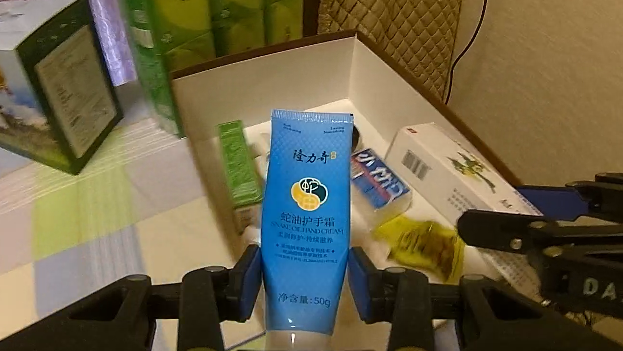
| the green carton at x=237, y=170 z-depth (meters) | 0.359 |
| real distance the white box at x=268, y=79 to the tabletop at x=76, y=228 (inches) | 11.9 |
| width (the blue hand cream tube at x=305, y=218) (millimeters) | 41 |
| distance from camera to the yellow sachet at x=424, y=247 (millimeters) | 351 |
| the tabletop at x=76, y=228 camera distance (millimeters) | 362 |
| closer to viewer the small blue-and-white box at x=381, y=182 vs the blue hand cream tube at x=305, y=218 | blue hand cream tube |
